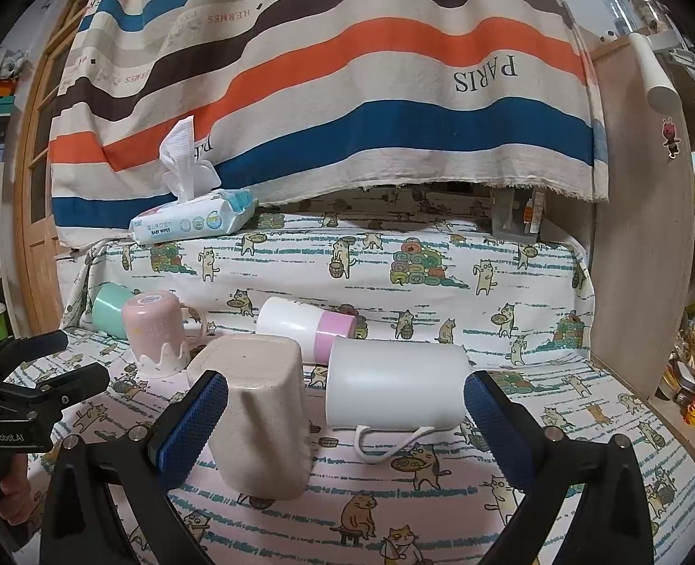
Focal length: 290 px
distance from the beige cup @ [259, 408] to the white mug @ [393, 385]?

104 millimetres.

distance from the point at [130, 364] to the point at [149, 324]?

105 millimetres.

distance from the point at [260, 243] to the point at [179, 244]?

144 millimetres.

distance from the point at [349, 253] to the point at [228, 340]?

223 millimetres.

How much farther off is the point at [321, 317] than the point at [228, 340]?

143 millimetres.

